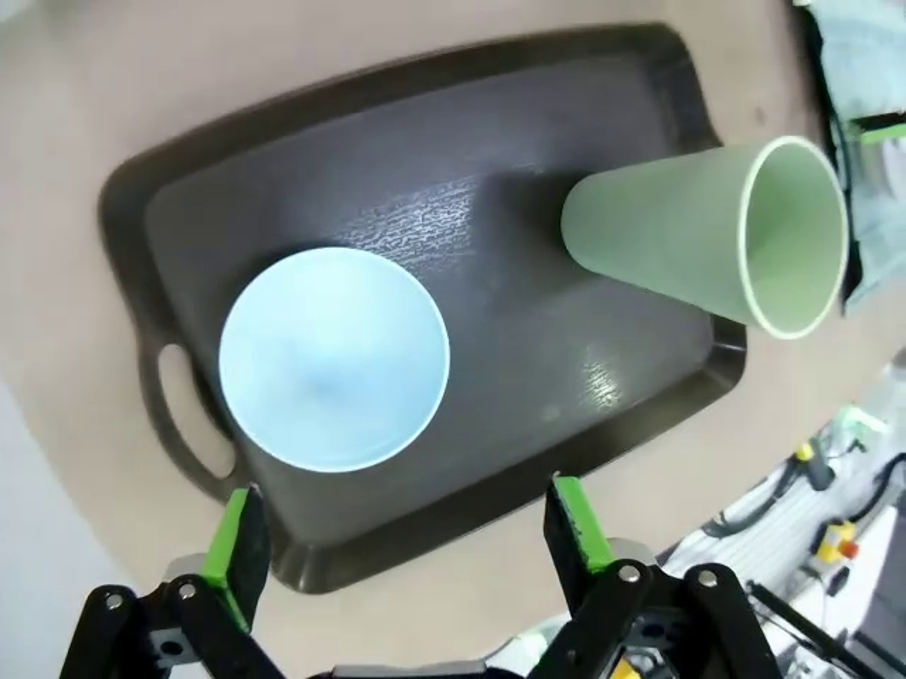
The round pale blue bowl @ (334, 343) width (cm)? Leave out the unit.

11.4

Range to the round pale blue bowl @ (334, 343) (cm)? Leave out the unit.

28.0

